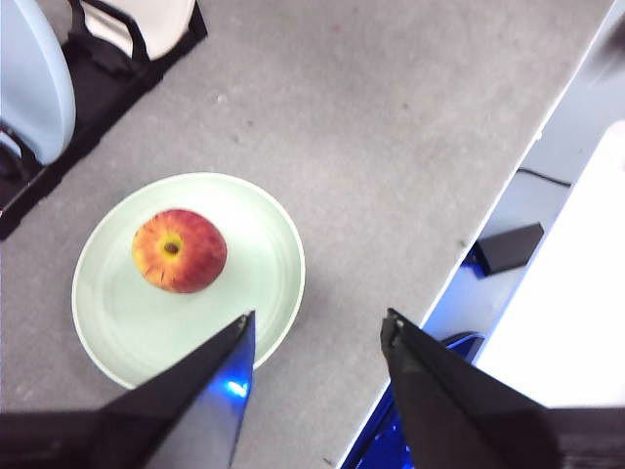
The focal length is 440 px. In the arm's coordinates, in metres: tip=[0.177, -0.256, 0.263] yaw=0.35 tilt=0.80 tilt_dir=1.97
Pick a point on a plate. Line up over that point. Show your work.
Plate: pixel (138, 327)
Where the gripper would land: (338, 400)
Offset right in the picture: about -0.175 m
Offset up in the picture: about 0.062 m
Picture right, in the arm's axes = (cos(yaw), sin(yaw)) = (cos(0.35), sin(0.35)) = (0.939, 0.343)
Picture up, in the arm's axes = (-sin(yaw), cos(yaw)) = (-0.343, 0.939)
Move = offset right * picture right + offset up * picture up = -0.175 * (0.939, 0.343) + 0.062 * (-0.343, 0.939) = (-0.186, -0.002) m
Goal = tip + move = (0.177, -0.256) + (-0.186, -0.002) = (-0.009, -0.258) m
Length of the move = sqrt((-0.186)^2 + (-0.002)^2) = 0.186 m
Lined up already (within 0.02 m)? 0.186 >= 0.02, so no
